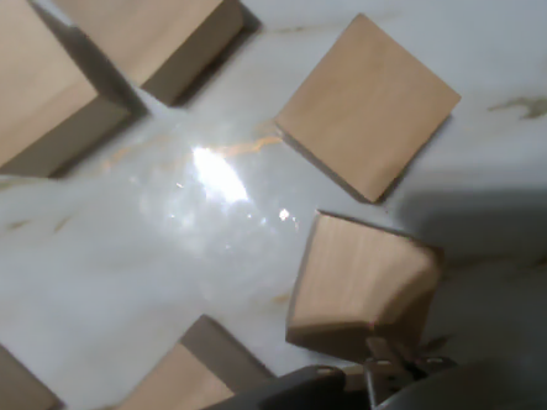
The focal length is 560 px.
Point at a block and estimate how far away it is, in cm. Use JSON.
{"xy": [368, 106], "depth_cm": 24.4}
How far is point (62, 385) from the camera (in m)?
0.31
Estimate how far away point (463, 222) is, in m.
0.30
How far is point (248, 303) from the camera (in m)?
0.31
